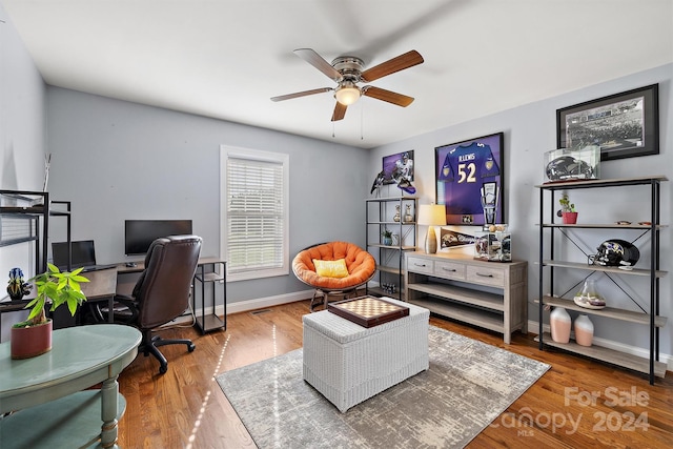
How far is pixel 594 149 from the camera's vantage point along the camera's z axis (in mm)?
2574

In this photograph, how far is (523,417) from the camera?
184 centimetres

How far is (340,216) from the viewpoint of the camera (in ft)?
16.2

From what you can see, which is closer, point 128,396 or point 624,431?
point 624,431

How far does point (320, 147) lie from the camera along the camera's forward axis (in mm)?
4664

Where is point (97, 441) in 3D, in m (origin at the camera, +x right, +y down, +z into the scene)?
(-0.97, 0.88, 1.18)

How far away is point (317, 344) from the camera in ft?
6.81

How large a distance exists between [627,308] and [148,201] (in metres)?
4.86

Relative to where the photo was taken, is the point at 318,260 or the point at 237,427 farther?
the point at 318,260

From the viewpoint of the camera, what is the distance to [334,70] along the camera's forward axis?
2.04 meters

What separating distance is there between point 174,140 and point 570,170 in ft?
13.6

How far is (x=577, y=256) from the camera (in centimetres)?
287

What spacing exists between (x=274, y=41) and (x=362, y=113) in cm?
157

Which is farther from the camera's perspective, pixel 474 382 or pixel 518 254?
pixel 518 254

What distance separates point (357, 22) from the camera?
1.88 m

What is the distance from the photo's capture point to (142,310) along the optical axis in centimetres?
231

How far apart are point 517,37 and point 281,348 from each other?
3184 mm

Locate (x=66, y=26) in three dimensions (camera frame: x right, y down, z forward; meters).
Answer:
(-1.80, -1.32, 1.95)

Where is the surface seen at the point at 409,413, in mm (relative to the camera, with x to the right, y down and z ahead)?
(466, 1206, 1858)

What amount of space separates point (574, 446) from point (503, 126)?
9.98ft

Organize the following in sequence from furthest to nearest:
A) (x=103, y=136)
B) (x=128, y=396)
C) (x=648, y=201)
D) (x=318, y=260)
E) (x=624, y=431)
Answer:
1. (x=318, y=260)
2. (x=103, y=136)
3. (x=648, y=201)
4. (x=128, y=396)
5. (x=624, y=431)

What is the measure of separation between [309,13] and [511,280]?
2946 millimetres

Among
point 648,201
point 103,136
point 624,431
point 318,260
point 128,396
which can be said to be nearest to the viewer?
point 624,431
